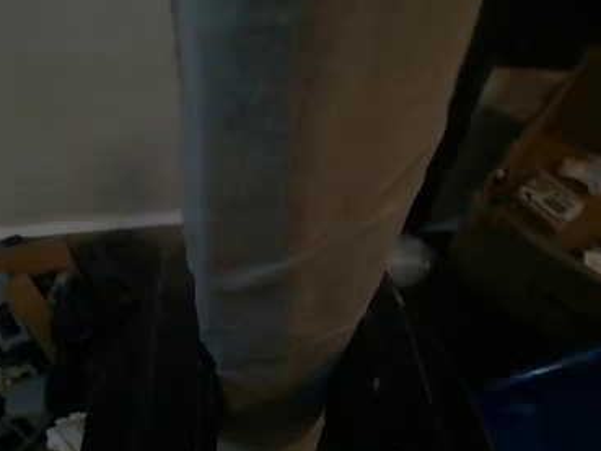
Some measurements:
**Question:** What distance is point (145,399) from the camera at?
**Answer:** 6.4 centimeters

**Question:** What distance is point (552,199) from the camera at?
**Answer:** 74.7 centimeters

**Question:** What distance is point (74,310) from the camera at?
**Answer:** 59.6 centimeters

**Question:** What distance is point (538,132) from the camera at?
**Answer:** 76.1 centimeters

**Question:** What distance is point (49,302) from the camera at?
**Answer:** 61.1 centimeters

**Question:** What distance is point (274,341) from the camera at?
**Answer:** 6.7 centimeters

